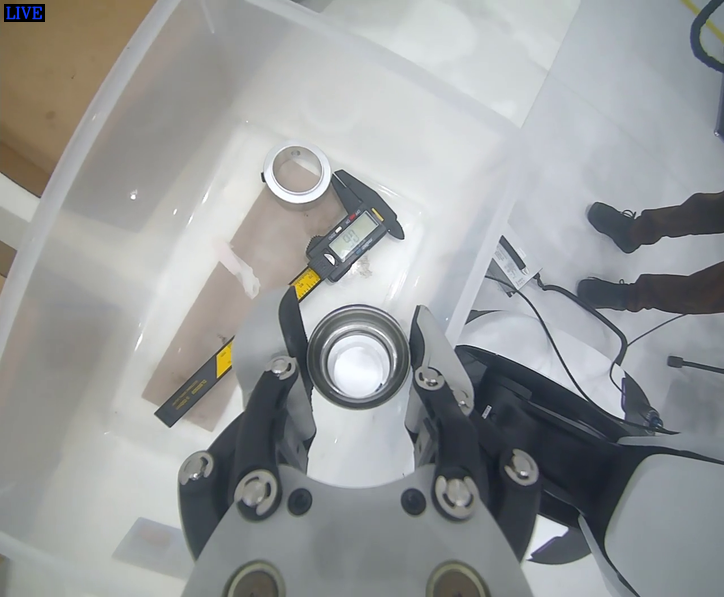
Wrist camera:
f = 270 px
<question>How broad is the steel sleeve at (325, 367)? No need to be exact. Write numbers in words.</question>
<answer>Forty-three millimetres.</answer>
